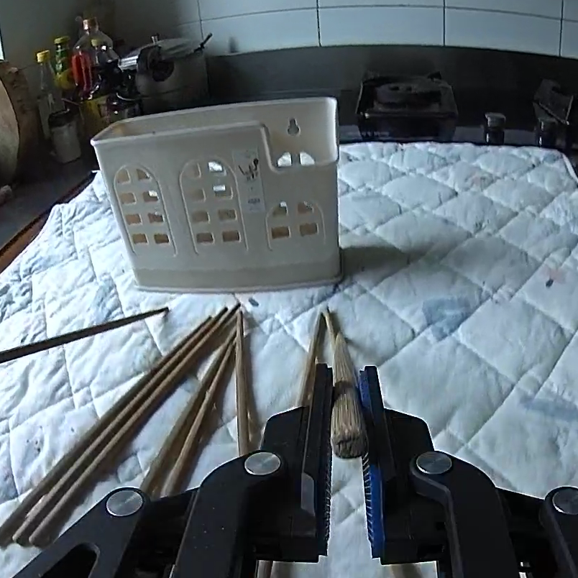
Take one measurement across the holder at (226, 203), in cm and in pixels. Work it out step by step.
Actual size ≈ 15.7 cm
Edges: (212, 107), (233, 292)
Size in the image = sqrt((233 - 212)^2 + (292 - 107)^2) = 186 px
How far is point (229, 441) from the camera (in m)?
0.247
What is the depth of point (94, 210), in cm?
52.1
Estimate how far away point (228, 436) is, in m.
0.250
